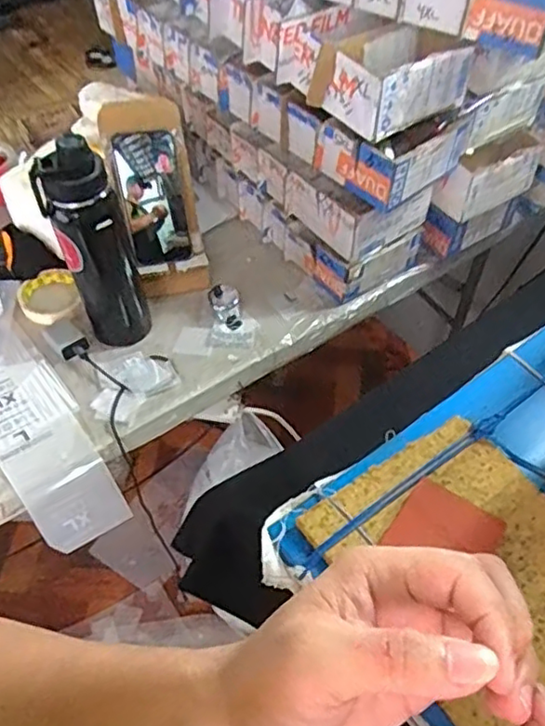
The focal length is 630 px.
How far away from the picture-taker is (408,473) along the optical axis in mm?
514

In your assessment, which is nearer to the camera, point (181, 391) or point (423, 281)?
point (181, 391)

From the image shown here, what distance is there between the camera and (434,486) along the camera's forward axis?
0.504m

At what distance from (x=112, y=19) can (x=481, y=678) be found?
1126 millimetres

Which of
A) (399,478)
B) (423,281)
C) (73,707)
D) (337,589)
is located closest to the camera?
(337,589)

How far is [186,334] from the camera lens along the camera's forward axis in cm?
90.2

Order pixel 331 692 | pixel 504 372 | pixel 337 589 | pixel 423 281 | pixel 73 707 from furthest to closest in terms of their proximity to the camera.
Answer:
pixel 423 281
pixel 504 372
pixel 73 707
pixel 337 589
pixel 331 692

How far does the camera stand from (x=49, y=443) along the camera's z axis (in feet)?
2.548

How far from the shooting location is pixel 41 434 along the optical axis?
0.792m

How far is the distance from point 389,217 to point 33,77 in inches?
38.11

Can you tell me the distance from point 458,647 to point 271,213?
843 millimetres

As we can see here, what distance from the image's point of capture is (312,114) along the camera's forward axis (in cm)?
80.3

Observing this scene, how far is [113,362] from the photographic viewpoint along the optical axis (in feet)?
2.856

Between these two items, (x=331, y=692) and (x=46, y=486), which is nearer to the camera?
(x=331, y=692)

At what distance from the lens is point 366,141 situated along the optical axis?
30.37 inches

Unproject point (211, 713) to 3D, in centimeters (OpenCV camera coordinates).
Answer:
(-2.3, 13.2, 22.9)

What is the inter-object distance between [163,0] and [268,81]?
26.4cm

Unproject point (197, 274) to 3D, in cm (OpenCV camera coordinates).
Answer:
(-10.6, -12.5, 93.6)

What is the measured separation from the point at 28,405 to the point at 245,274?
1.171 ft

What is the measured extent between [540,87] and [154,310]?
0.629m

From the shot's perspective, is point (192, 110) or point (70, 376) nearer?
point (70, 376)

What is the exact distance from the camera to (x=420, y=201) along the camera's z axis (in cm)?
89.0

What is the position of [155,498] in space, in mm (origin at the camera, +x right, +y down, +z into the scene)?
(-301, 357, 1641)
